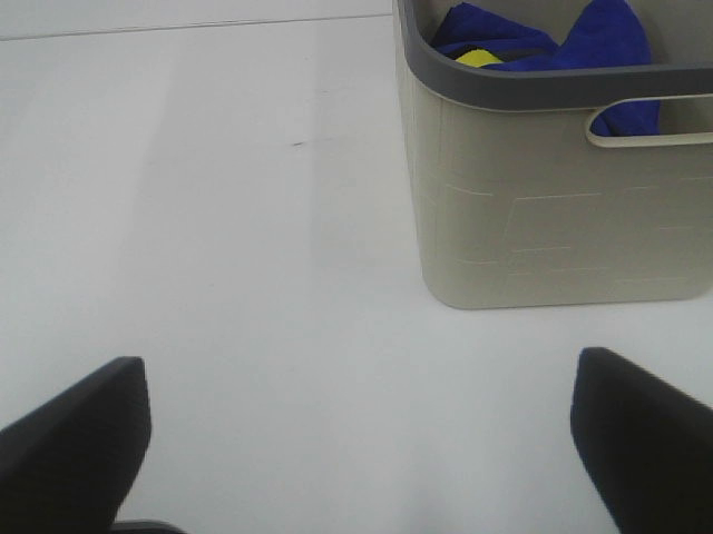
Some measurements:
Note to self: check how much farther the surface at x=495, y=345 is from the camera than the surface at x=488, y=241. Looks like 2.1in.
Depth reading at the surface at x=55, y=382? Somewhere near 15.6in.
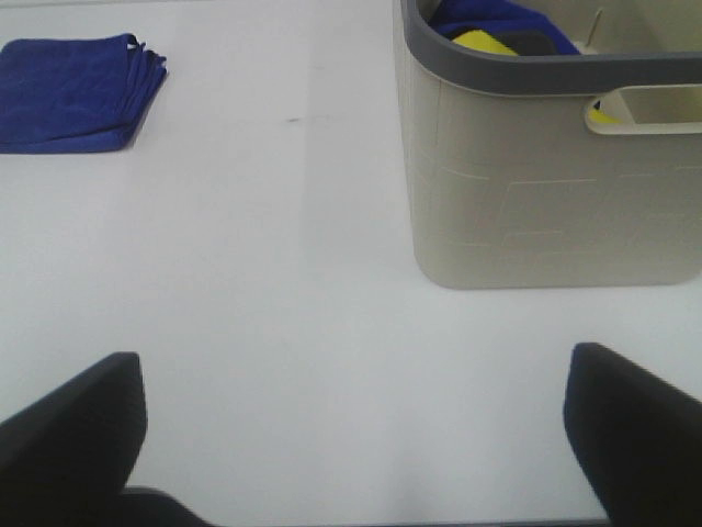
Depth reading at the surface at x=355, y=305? Somewhere near 16.2in.
